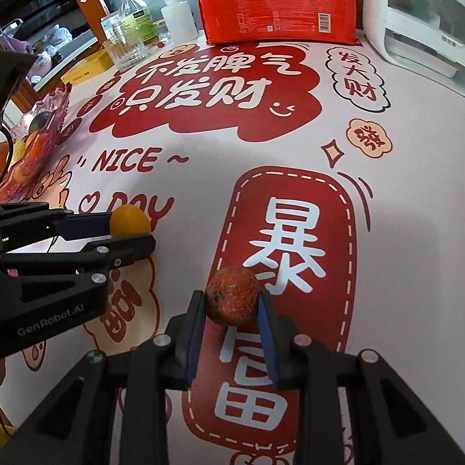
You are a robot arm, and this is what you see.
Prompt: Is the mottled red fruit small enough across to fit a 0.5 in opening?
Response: no

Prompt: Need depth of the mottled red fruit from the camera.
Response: ~4.3 in

